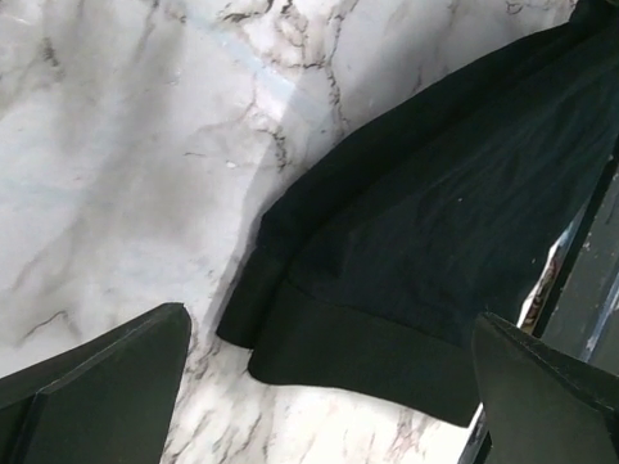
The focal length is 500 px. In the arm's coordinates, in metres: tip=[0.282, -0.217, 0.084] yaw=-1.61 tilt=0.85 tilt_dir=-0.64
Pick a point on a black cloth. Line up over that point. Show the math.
Black cloth: at (423, 225)
Spot straight below the gripper: (236, 280)
Error right in the picture: about 0.089 m
Error up in the picture: about 0.017 m
Picture right, in the arm's axes = (cos(yaw), sin(yaw)) = (cos(-1.61), sin(-1.61)) = (-0.039, -0.999)
Picture up, in the arm's axes = (-sin(yaw), cos(yaw)) = (0.999, -0.039)
Move = error right * picture right + error up * picture up = 0.089 * (-0.039, -0.999) + 0.017 * (0.999, -0.039) = (0.014, -0.090) m
New position = tip + move = (0.282, -0.217) + (0.014, -0.090) = (0.296, -0.307) m
Length of the move = sqrt(0.014^2 + (-0.090)^2) = 0.091 m
Lined up before the move (within 0.02 m)? 0.091 >= 0.02, so no
